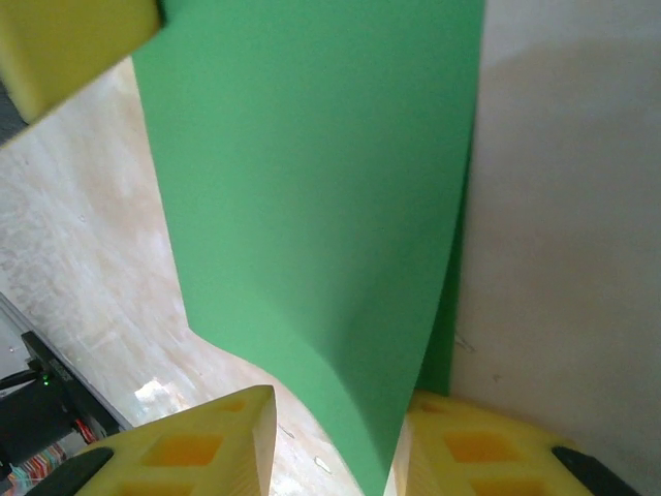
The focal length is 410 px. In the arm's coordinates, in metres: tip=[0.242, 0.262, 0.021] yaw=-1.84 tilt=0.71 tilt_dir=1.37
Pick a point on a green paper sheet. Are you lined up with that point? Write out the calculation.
Green paper sheet: at (308, 123)
Going straight down, the gripper lands at: (362, 378)
Offset right in the picture ~ -0.015 m
Offset up in the picture ~ 0.059 m
Picture right, in the arm's axes = (cos(yaw), sin(yaw)) = (cos(-1.84), sin(-1.84)) = (-0.266, -0.964)
Picture up, in the arm's axes = (-sin(yaw), cos(yaw)) = (0.964, -0.266)
Move = offset right * picture right + offset up * picture up = -0.015 * (-0.266, -0.964) + 0.059 * (0.964, -0.266) = (0.061, -0.001) m
Target = tip + move = (0.242, 0.262) + (0.061, -0.001) = (0.303, 0.261) m
Distance to move = sqrt(0.061**2 + (-0.001)**2) = 0.061 m
Lined up (within 0.02 m)? 0.061 >= 0.02, so no
